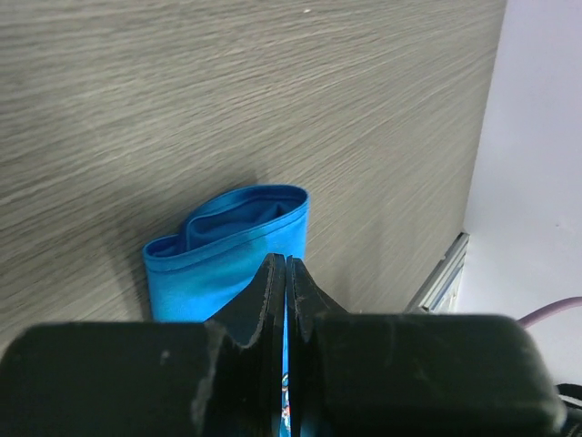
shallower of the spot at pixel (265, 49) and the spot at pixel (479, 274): the spot at pixel (265, 49)
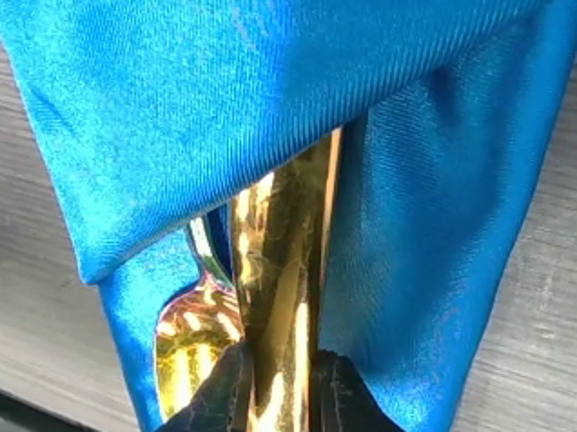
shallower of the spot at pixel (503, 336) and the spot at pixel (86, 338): the spot at pixel (503, 336)
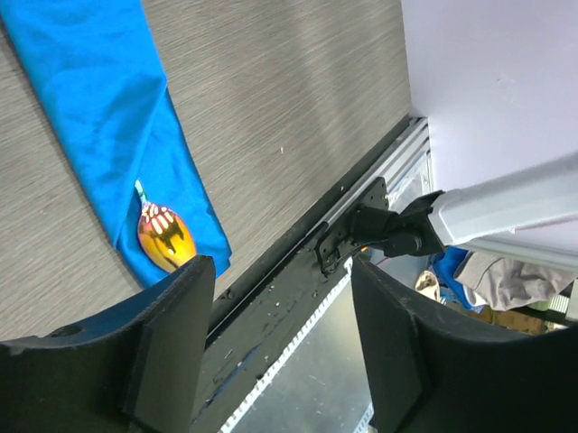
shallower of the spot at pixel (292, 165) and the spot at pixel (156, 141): the spot at pixel (156, 141)
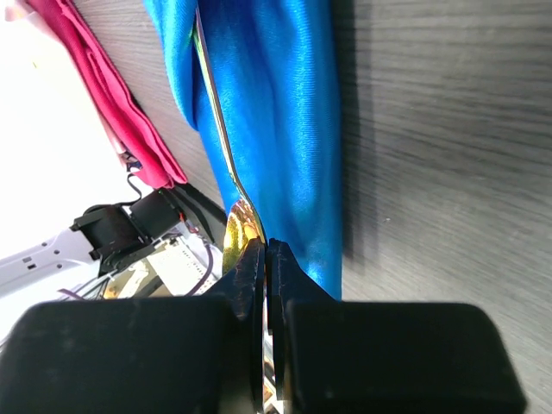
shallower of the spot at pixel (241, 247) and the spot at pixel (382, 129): the spot at pixel (382, 129)
